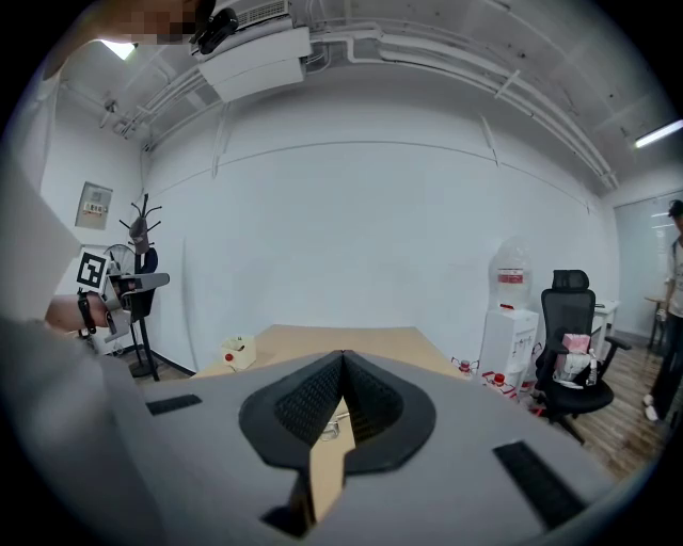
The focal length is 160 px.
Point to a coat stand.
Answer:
(139,235)

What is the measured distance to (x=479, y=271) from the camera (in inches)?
39.53

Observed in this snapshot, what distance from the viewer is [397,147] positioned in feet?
3.457

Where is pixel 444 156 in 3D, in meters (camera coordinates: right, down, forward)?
(0.832, -0.942, 1.024)

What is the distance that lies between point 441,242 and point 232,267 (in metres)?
1.601

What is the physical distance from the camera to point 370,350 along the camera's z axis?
753mm

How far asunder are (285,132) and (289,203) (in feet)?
2.414

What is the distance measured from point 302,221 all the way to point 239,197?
0.636m

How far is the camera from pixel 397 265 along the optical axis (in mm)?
1054

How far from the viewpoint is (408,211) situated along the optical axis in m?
1.048

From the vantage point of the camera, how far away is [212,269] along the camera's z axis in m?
1.167

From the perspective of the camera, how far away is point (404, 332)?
0.964 meters

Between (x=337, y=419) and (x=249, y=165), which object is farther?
(x=249, y=165)

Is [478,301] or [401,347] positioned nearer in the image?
[401,347]

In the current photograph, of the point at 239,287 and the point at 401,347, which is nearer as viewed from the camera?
the point at 401,347

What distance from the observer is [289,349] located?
75.0 cm

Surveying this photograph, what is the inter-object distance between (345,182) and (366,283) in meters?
0.735

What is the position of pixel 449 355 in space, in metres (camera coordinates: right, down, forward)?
(0.814, 0.644, 1.013)
